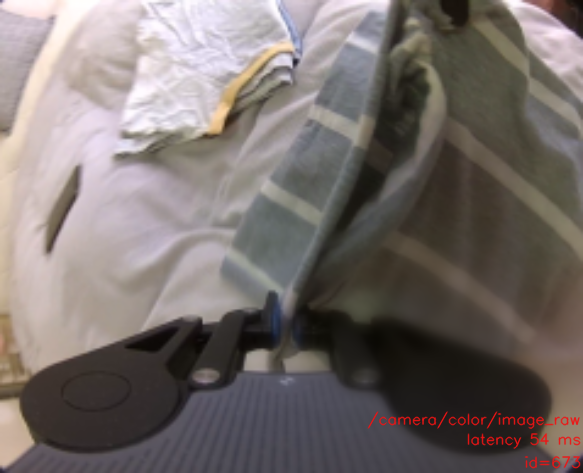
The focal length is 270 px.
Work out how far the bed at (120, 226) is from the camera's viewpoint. 28.5 cm
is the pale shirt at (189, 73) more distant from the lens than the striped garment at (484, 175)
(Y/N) Y
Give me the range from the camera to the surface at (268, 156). 22.6 cm
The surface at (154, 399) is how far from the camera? 5.0 cm
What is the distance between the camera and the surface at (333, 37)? 18.9 cm
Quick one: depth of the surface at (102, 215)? 28.8 cm
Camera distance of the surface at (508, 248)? 14.3 cm
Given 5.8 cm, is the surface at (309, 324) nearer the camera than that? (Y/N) N
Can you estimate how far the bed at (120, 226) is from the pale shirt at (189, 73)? 19.7 cm
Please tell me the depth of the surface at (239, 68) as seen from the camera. 23.1 cm
